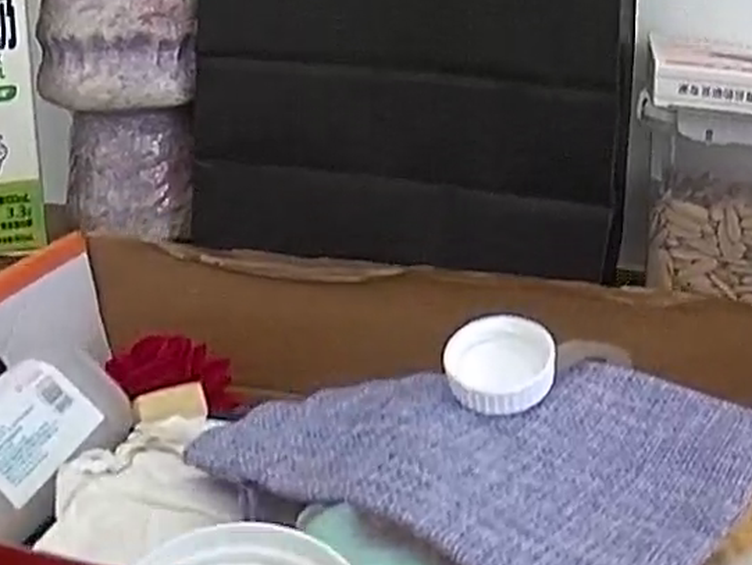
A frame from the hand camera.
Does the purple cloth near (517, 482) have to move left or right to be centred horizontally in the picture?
Left.
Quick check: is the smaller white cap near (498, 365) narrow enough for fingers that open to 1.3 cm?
No.
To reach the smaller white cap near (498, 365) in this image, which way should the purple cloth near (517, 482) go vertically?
Up.
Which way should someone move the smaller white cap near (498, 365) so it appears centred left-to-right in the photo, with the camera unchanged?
Left.
